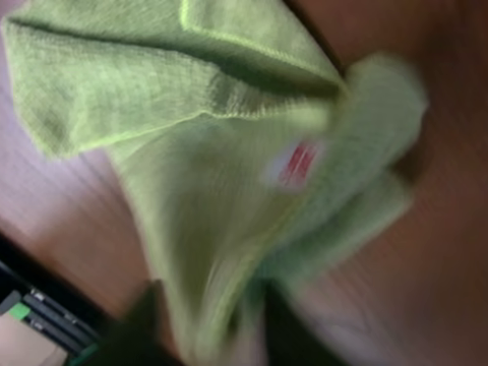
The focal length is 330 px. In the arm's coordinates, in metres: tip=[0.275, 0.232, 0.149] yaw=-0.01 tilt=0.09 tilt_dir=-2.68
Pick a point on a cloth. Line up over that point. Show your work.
Cloth: at (252, 141)
Where the gripper would land: (224, 131)
Gap right in the picture ≈ 0.020 m
Gap up in the picture ≈ -0.007 m
Picture right, in the arm's axes = (cos(yaw), sin(yaw)) = (cos(-0.01), sin(-0.01)) = (1.000, -0.010)
Picture up, in the arm's axes = (-sin(yaw), cos(yaw)) = (0.010, 1.000)
Move = gap right × picture right + gap up × picture up = 0.020 × (1.000, -0.010) + (-0.007) × (0.010, 1.000) = (0.020, -0.007) m
New position = tip + move = (0.275, 0.232) + (0.020, -0.007) = (0.295, 0.225) m
Distance to move = √(0.020² + (-0.007)²) = 0.021 m
Lined up before moving (within 0.02 m)? 0.021 ≥ 0.02, so no
